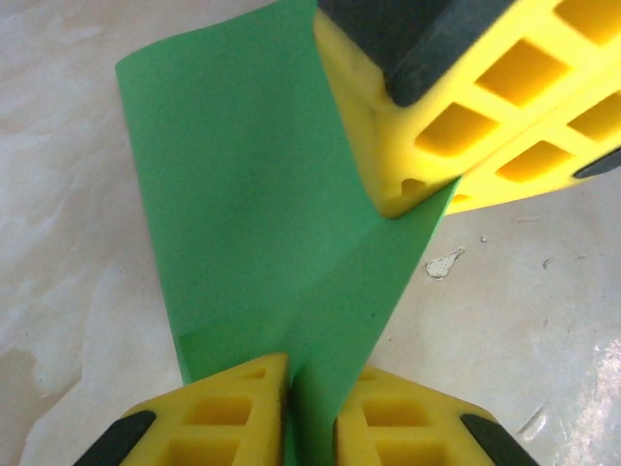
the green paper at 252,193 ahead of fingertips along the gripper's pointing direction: 42 millimeters
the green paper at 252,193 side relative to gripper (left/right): Left
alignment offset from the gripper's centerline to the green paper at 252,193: Left: 17 millimeters / up: 32 millimeters
